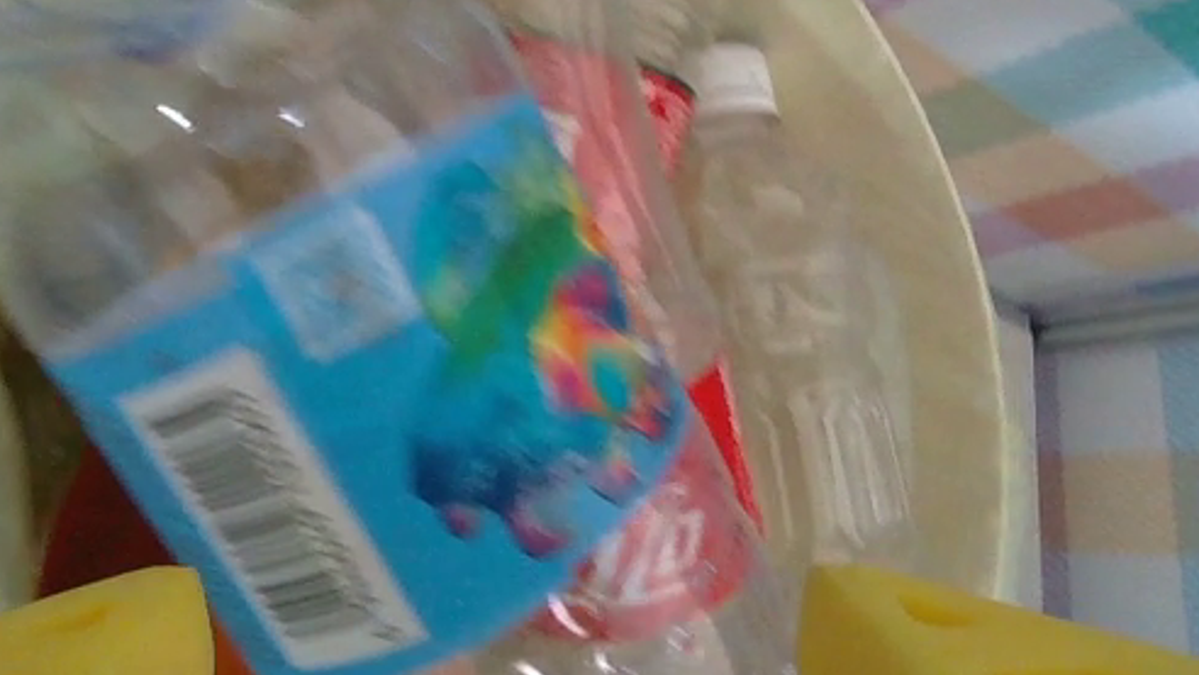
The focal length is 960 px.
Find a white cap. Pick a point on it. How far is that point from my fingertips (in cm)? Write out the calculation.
Where the fingertips would meet: pixel (503, 616), depth: about 9.3 cm
White cap: pixel (729, 79), depth: about 28.2 cm
Forward = object depth - fingertip depth = 28.2 - 9.3 = 18.9 cm
Right of the fingertips: about 6.8 cm
Down from the fingertips: about -8.7 cm
Distance = sqrt(forward^2 + right^2 + down^2) = sqrt(18.9^2 + 6.8^2 + (-8.7)^2) = 21.9 cm
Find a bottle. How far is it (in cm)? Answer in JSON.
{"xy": [805, 293], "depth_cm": 29.6}
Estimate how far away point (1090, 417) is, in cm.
88.3
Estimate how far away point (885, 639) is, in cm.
7.3
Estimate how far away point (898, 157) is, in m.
0.28
